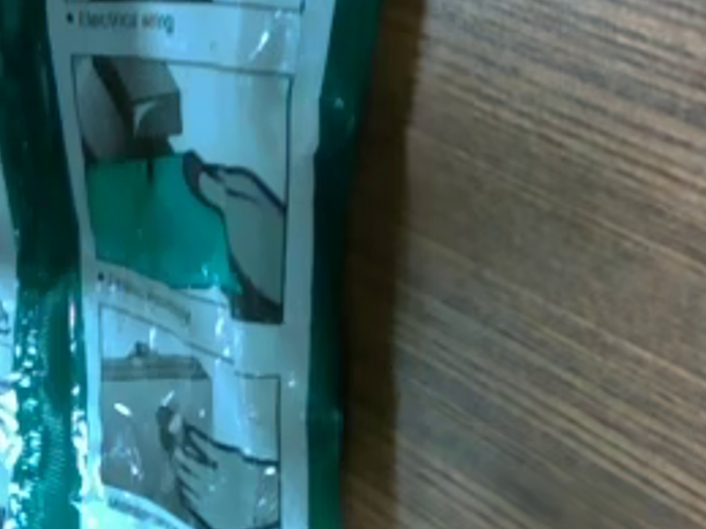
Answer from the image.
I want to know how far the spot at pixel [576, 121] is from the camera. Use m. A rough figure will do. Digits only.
0.13
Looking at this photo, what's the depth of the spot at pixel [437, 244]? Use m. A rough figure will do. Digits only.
0.14
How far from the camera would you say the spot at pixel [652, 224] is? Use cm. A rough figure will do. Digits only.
13
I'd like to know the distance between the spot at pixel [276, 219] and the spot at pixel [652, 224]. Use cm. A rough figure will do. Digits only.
6
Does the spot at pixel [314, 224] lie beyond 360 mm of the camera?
No
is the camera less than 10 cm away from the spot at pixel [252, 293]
No
